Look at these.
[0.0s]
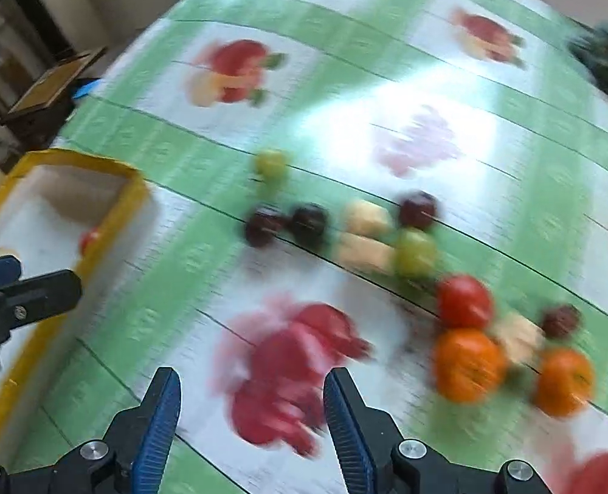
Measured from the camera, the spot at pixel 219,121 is 12.6 inches away.
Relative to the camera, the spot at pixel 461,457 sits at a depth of 6.3 inches.
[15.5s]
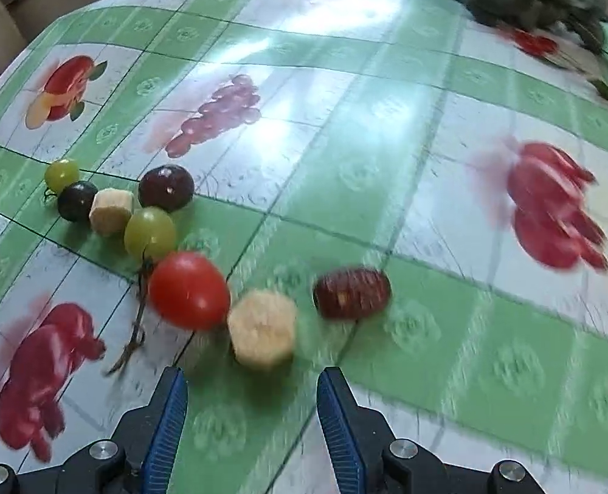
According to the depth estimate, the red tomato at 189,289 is 5.4 inches from the camera.
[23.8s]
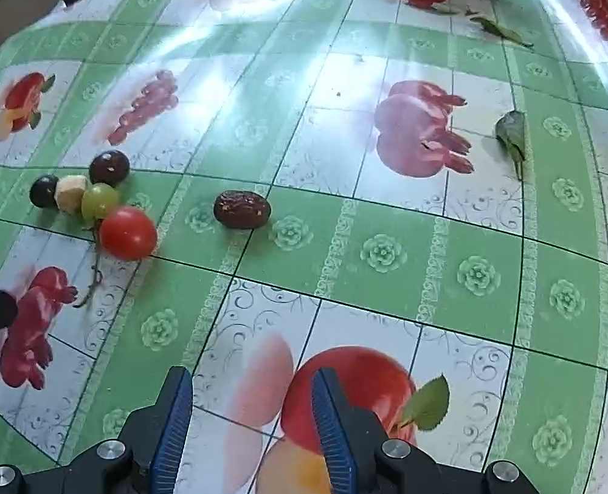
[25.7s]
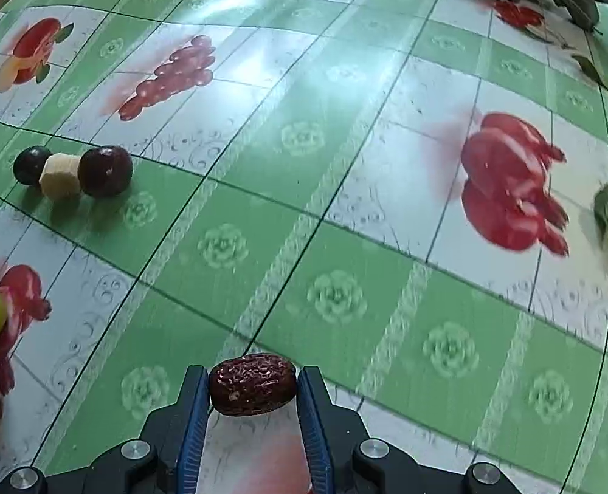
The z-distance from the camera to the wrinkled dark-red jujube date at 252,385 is 4.4 inches.
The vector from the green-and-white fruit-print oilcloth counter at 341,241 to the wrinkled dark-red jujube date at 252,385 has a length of 2.8 inches.
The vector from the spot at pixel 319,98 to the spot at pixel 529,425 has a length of 7.3 inches.
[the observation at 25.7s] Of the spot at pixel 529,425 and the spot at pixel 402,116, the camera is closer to the spot at pixel 529,425.
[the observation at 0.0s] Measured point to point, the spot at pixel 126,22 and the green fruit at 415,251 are 77.0 inches apart.
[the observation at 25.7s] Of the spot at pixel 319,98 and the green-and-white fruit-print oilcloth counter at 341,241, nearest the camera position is the green-and-white fruit-print oilcloth counter at 341,241.
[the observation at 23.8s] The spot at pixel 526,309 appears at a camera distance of 6.3 inches.
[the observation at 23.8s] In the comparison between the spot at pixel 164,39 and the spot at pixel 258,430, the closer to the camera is the spot at pixel 258,430.
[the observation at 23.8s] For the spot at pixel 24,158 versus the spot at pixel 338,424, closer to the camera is the spot at pixel 338,424.
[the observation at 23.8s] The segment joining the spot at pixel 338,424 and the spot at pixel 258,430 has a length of 3.2 inches.
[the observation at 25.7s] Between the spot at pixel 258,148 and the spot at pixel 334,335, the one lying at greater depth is the spot at pixel 258,148.
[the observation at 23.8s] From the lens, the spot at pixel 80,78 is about 12.5 inches away.
